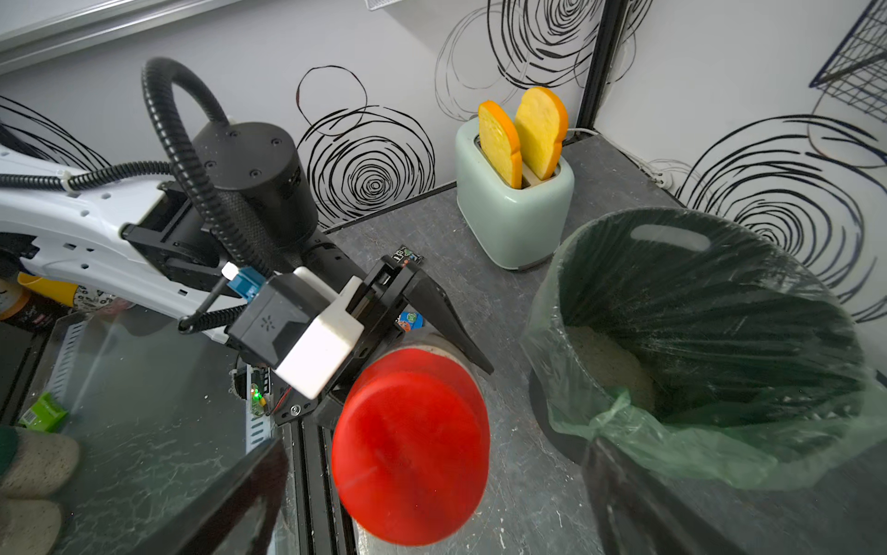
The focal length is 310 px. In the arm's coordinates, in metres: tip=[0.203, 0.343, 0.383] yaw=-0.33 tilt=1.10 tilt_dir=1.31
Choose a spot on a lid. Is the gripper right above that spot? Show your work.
Lid: pixel (412, 452)
Spot straight below the gripper: (439, 457)
Offset right in the picture ≈ -0.009 m
Offset up in the picture ≈ 0.001 m
Picture right, in the arm's axes = (cos(yaw), sin(yaw)) = (cos(-0.33), sin(-0.33)) = (0.946, -0.324)
Picture up, in the arm's axes = (-sin(yaw), cos(yaw)) = (0.324, 0.946)
Move = offset right * picture right + offset up * picture up = -0.009 * (0.946, -0.324) + 0.001 * (0.324, 0.946) = (-0.008, 0.004) m
Goal = tip + move = (0.203, 0.343) + (-0.008, 0.004) = (0.195, 0.347) m
Length of the move = sqrt((-0.008)^2 + 0.004^2) = 0.009 m
Lined up (within 0.02 m)? 0.009 < 0.02, so yes
